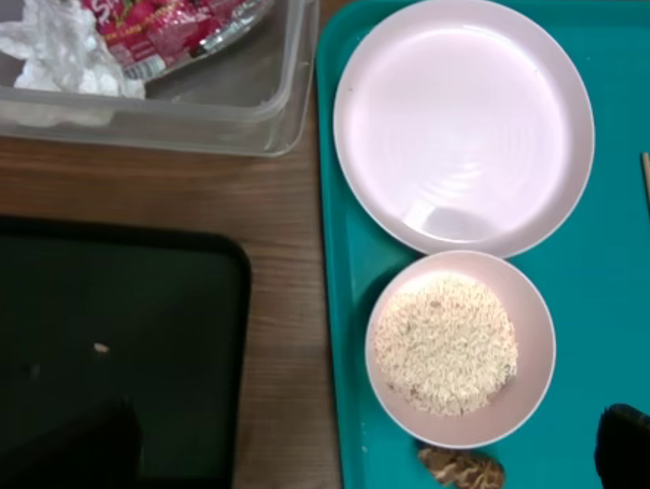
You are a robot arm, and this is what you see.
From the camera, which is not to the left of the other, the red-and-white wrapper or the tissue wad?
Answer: the red-and-white wrapper
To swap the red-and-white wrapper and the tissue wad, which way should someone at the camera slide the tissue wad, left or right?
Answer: right
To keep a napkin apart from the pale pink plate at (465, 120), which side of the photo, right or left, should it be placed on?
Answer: left
